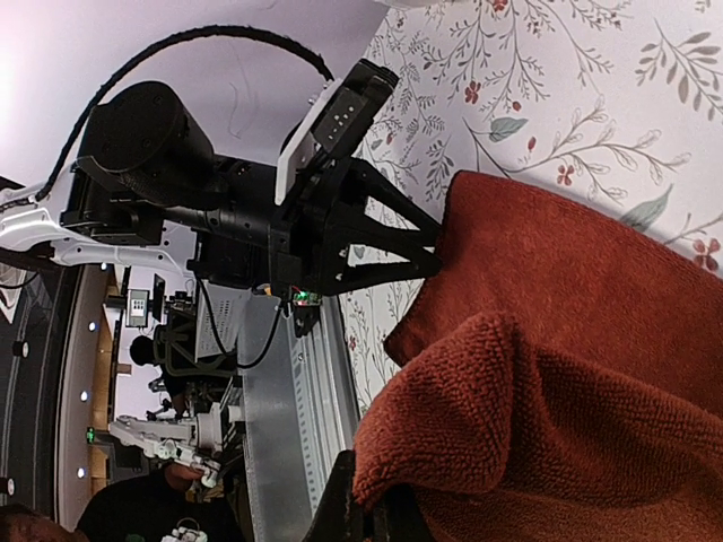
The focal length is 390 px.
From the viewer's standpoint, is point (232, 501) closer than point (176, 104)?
No

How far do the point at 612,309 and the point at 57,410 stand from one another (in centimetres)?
567.6

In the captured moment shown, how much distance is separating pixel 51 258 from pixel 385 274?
1.364ft

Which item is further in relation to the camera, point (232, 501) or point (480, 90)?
point (232, 501)

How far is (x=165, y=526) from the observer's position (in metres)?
0.822

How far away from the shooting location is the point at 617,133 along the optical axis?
0.498 ft

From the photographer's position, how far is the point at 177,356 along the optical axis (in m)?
2.398

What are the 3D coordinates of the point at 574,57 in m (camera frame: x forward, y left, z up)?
(0.173, -0.119, 0.120)

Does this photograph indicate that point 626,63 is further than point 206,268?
No

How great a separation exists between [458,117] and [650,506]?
0.263m

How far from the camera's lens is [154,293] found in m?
3.312

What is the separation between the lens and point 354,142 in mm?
199

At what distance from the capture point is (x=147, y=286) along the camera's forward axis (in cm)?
330.7

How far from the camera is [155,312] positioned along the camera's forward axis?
3.257m

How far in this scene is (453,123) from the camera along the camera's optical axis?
270 mm

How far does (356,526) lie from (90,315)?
6.043 meters

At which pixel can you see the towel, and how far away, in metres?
(588, 271), 0.160 metres

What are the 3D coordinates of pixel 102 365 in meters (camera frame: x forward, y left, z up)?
(4.643, 3.835, -1.425)
